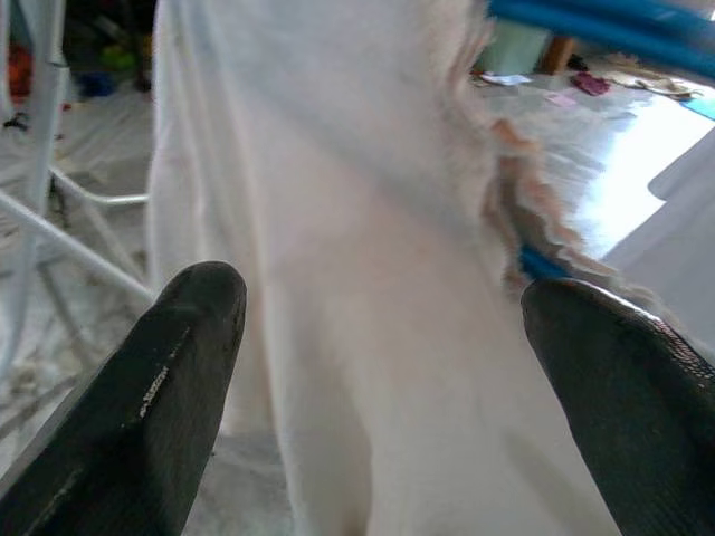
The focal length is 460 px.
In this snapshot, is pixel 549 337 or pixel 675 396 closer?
pixel 675 396

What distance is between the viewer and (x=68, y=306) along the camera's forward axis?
968 mm

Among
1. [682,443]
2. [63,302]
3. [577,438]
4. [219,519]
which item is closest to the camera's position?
[682,443]

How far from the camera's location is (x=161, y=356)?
2.49 inches

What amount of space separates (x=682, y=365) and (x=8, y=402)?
105.2 cm

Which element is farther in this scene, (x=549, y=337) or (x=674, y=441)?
(x=549, y=337)

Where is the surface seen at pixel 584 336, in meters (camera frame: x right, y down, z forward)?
(0.040, 0.012, 0.082)

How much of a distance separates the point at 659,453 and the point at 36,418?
1.005 metres

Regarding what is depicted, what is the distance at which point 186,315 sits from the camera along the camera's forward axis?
7.2 cm

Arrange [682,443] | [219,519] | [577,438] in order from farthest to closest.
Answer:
[219,519], [577,438], [682,443]

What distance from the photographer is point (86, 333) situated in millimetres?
928

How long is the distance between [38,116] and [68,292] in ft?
1.683

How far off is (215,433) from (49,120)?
70.5 cm

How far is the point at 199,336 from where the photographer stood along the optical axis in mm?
71

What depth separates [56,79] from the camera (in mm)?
583

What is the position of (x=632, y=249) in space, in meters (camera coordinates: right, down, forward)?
(0.463, -0.031, 0.775)

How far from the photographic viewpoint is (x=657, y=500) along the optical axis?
6.3 cm

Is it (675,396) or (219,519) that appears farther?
(219,519)

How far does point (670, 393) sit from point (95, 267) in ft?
2.761

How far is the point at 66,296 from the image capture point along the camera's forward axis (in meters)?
0.985

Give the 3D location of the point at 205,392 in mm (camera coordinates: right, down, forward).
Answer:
(-26, 20, 73)

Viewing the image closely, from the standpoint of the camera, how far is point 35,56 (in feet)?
1.902
